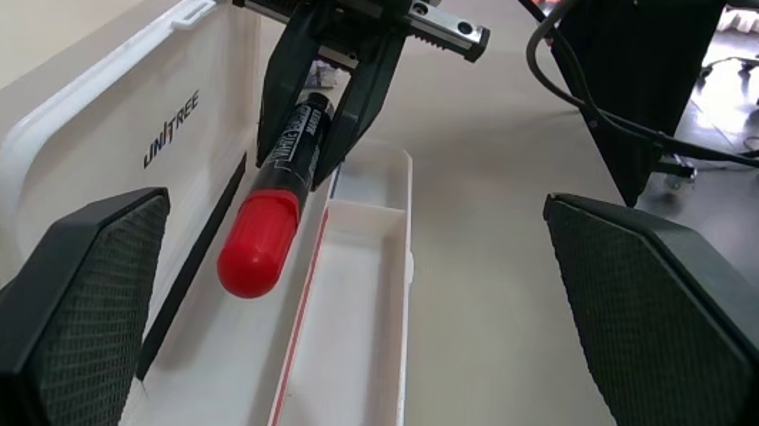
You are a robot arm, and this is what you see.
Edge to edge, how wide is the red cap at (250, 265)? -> 0.7 inches
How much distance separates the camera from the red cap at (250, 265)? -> 5.9 inches
